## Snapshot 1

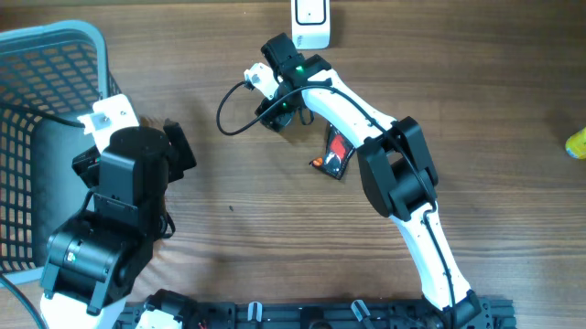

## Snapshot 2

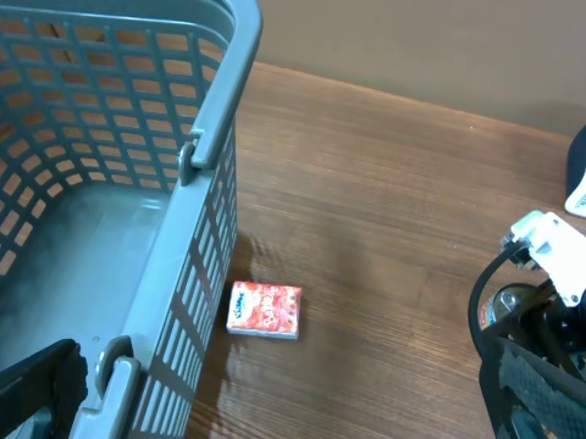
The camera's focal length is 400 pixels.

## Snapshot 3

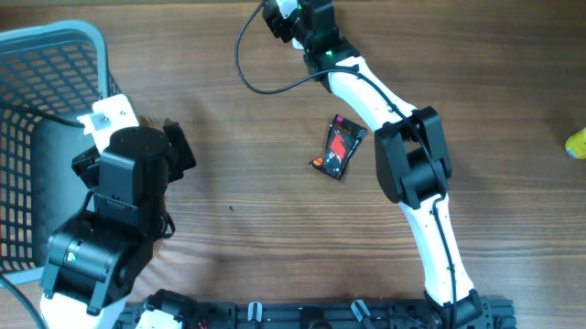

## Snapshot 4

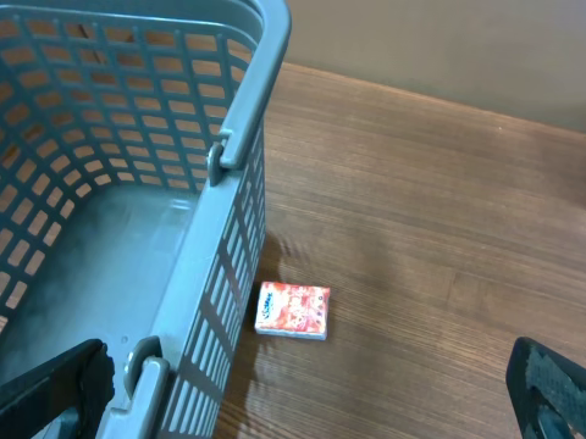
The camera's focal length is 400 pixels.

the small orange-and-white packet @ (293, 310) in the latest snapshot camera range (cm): 41
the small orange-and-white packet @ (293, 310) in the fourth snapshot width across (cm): 7
